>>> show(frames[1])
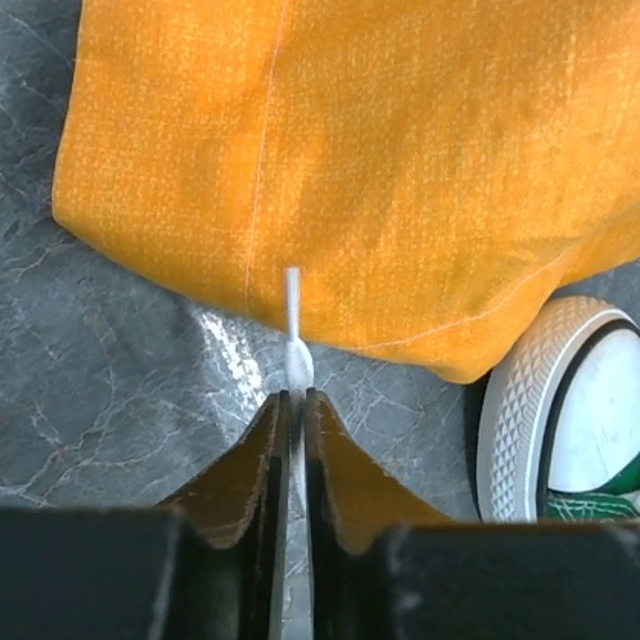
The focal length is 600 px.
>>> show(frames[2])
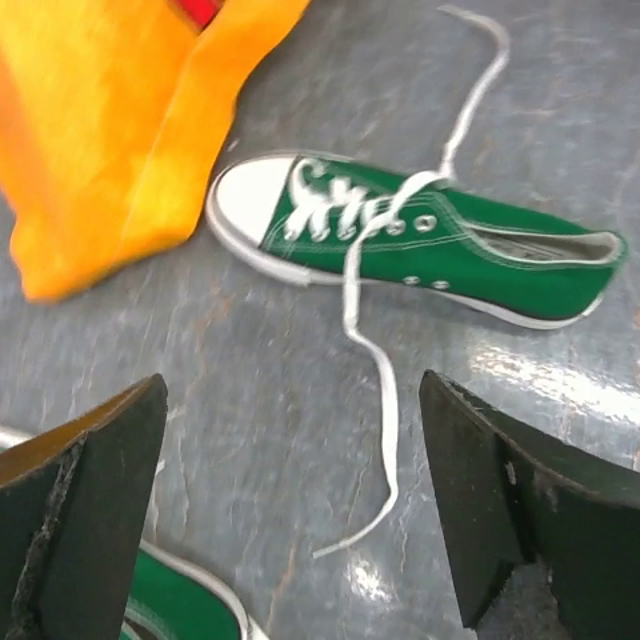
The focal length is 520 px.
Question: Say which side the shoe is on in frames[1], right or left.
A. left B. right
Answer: B. right

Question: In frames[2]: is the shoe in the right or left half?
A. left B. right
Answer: A. left

